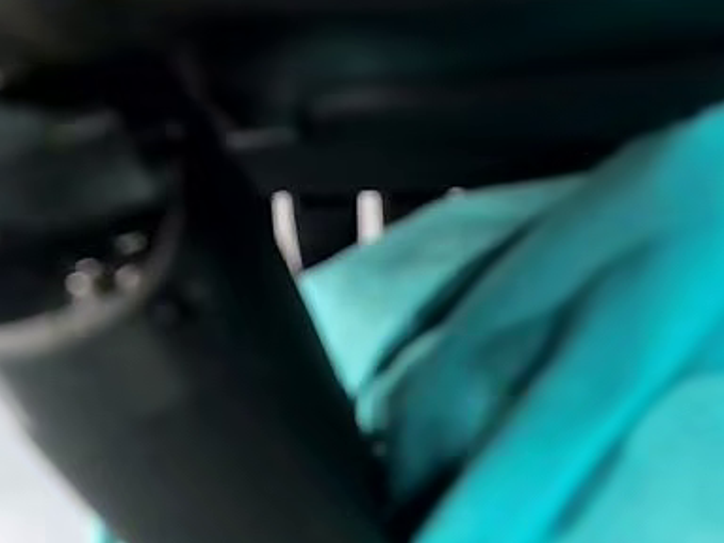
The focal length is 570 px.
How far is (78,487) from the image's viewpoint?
65 mm

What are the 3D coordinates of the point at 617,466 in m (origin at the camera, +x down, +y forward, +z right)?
(0.026, 0.072, 0.034)

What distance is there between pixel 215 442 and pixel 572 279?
0.049 metres

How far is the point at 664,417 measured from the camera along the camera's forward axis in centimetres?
7.1

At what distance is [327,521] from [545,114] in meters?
0.055

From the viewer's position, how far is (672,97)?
0.199ft

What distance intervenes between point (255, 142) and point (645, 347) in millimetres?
54

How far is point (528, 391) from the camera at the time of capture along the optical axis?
0.240ft

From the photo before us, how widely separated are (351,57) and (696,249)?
0.159 ft

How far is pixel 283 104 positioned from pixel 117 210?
20 millimetres

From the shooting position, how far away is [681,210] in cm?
7.1

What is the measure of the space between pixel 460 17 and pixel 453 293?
4.0 cm

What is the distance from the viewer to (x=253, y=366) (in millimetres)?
61

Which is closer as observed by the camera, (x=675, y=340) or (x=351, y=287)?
(x=675, y=340)

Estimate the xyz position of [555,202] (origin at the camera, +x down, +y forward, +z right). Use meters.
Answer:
(-0.010, 0.080, 0.027)

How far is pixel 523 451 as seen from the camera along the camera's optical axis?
71 millimetres

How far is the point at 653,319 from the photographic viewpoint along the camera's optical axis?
2.76 inches

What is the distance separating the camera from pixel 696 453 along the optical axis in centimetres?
7.0

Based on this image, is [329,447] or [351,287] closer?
[329,447]

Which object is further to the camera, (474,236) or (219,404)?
(474,236)

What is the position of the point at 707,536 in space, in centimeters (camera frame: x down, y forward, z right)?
(3.5, 6.9, 4.5)
